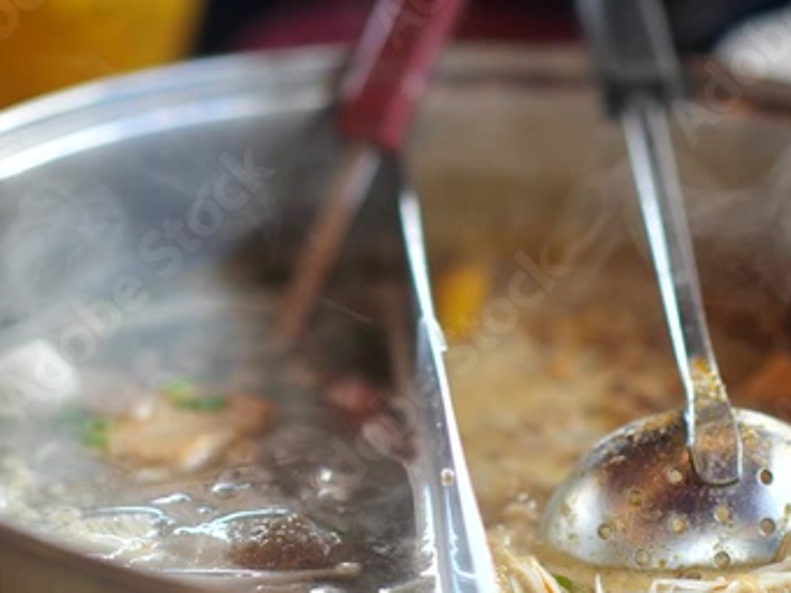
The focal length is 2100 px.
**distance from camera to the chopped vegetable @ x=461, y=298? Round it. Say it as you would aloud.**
sixty-nine centimetres

